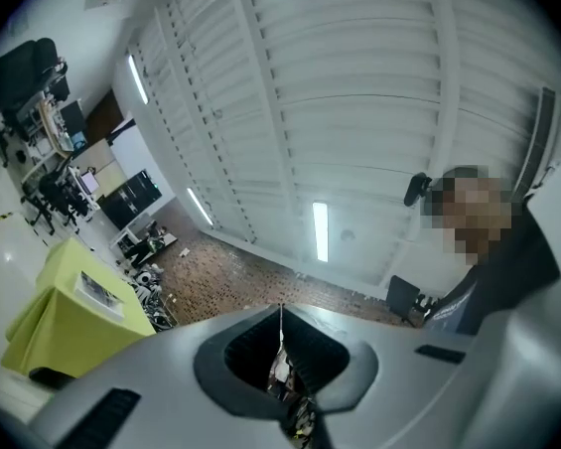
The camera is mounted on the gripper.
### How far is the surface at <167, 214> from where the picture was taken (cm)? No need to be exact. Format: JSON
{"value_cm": 678}

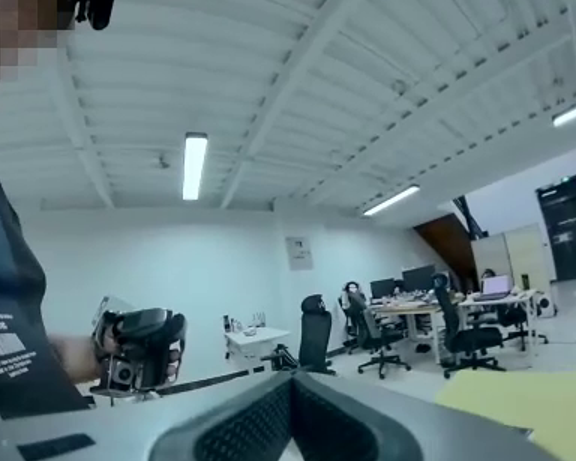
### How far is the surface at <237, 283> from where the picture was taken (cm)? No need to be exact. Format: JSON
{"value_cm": 336}

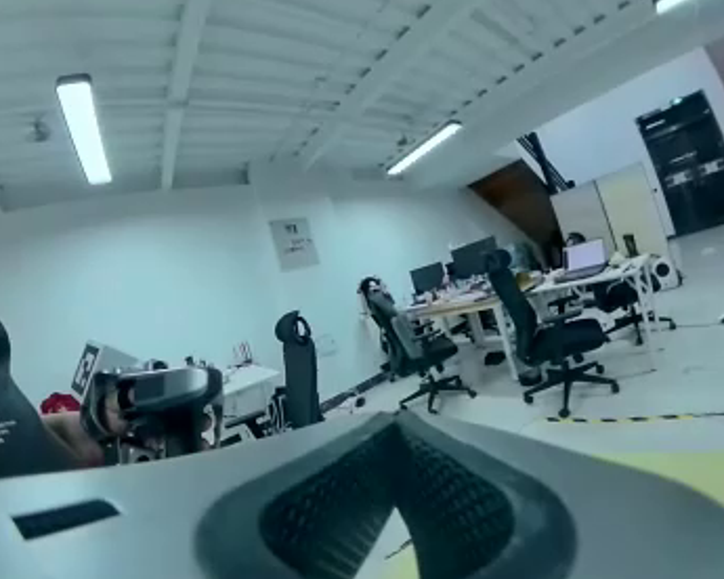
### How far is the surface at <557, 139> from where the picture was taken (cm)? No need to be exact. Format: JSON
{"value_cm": 595}

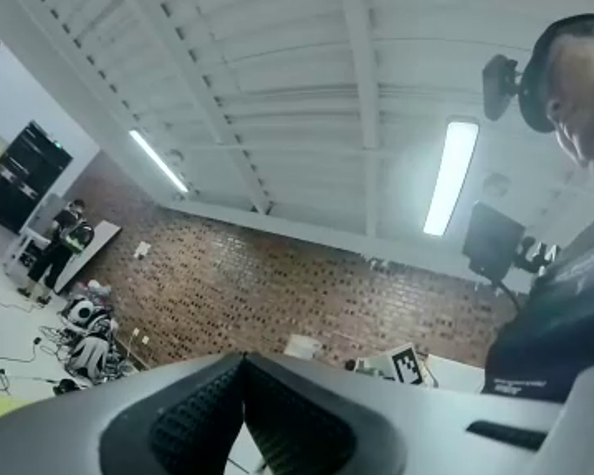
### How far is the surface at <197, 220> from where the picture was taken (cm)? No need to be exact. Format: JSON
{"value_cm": 387}

